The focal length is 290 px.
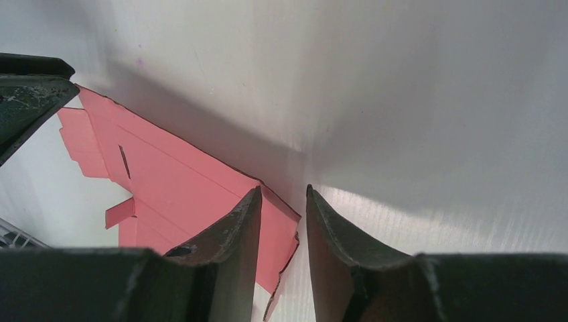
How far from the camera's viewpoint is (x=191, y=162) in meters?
0.199

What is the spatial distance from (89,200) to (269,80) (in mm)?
260

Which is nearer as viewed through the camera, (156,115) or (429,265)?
(429,265)

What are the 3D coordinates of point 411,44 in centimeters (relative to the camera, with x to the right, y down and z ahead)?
(5.1, -4.8, 11.8)

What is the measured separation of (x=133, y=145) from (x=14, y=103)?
0.230 ft

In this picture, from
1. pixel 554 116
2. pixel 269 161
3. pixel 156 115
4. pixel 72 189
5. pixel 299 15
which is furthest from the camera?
pixel 72 189

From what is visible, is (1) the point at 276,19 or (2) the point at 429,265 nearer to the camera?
(2) the point at 429,265

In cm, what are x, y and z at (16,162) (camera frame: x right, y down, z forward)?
(-33.7, 0.1, 35.7)

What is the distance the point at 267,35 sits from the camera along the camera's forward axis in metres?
0.146

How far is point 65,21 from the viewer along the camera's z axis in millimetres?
217

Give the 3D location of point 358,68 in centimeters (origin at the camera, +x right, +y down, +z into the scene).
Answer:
(3.2, -4.2, 13.1)

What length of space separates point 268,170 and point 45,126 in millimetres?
263

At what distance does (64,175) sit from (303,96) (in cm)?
29.8

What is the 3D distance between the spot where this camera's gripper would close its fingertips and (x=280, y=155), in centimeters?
2.7

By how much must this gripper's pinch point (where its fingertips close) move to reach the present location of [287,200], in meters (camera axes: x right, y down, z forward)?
(0.002, 0.007, 0.026)

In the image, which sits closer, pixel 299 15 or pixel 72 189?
pixel 299 15

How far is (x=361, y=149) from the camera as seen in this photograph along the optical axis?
143 mm

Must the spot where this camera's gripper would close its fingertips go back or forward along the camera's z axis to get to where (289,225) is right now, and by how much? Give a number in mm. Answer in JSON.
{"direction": "forward", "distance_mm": 29}

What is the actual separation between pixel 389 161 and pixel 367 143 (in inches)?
0.53

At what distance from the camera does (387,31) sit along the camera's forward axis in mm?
120

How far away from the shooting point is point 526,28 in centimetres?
10.0

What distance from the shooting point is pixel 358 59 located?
13.0 centimetres

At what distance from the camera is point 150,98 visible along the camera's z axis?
203mm

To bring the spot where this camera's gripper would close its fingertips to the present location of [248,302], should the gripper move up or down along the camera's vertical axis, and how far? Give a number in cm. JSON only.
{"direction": "down", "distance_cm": 3.0}

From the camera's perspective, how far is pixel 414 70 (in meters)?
0.121

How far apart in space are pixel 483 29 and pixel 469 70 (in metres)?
0.015

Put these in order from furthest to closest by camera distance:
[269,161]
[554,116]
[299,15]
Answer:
1. [269,161]
2. [299,15]
3. [554,116]
